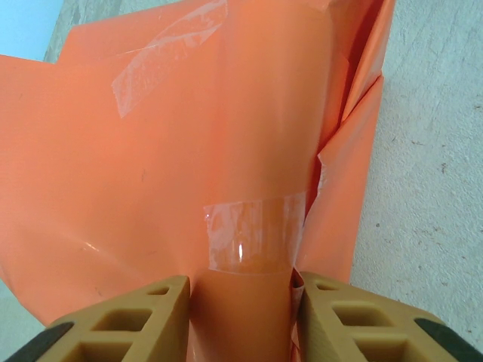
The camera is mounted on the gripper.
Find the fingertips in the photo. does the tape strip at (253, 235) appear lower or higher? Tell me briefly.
In the photo, the tape strip at (253, 235) appears higher than the fingertips.
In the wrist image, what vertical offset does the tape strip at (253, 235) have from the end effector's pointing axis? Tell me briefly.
Target offset 2.9 cm up.
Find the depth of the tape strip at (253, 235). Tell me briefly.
Roughly 7.0 cm.
